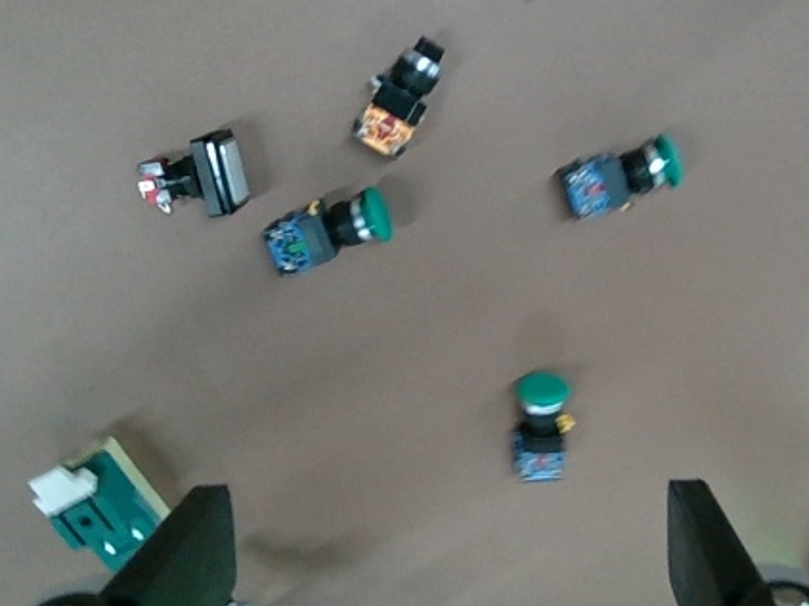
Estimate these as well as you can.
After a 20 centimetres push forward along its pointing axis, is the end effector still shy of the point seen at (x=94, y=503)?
yes
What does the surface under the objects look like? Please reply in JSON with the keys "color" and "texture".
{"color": "greyish brown", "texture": "plain and smooth-looking"}
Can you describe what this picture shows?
Seen from above, several small switch-like electrical parts, some with green round caps, lie scattered on a plain greyish-brown surface, with a teal and white part at the lower left and two dark gripper fingers at the bottom.
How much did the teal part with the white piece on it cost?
Can't tell from the photo.
